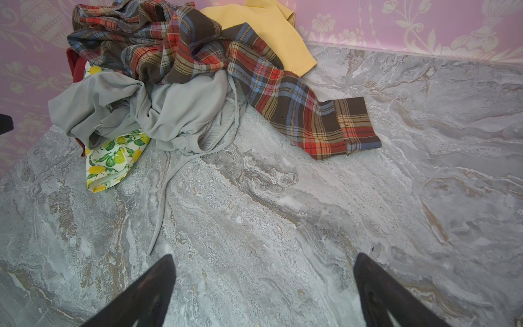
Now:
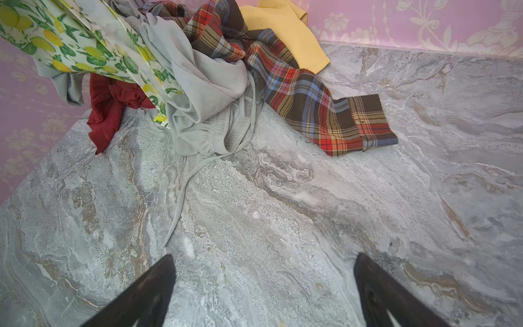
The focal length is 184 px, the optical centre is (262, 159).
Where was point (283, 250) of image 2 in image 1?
[266, 256]
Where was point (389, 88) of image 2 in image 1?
[375, 91]
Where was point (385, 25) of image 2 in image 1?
[372, 27]
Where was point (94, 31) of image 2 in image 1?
moved
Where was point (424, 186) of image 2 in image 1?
[406, 190]
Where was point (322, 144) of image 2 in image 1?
[307, 147]
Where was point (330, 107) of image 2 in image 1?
[315, 109]
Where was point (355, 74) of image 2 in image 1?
[342, 76]
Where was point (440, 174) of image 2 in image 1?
[422, 178]
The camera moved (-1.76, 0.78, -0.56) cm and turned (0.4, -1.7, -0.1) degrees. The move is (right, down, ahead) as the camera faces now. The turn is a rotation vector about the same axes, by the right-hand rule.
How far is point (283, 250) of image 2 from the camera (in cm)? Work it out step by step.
In image 1: (266, 256)
Lens distortion: small, but non-square pixels can throw off triangulation
Estimated depth ~ 25.8 cm
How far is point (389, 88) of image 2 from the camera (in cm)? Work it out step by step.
In image 1: (375, 91)
Lens distortion: small
Without the rotation = (375, 91) rotated by (-0.4, 1.7, 0.1) degrees = (382, 91)
Parallax in x = 382 - 389 = -7 px, too small to triangulate
Estimated depth ~ 34.1 cm
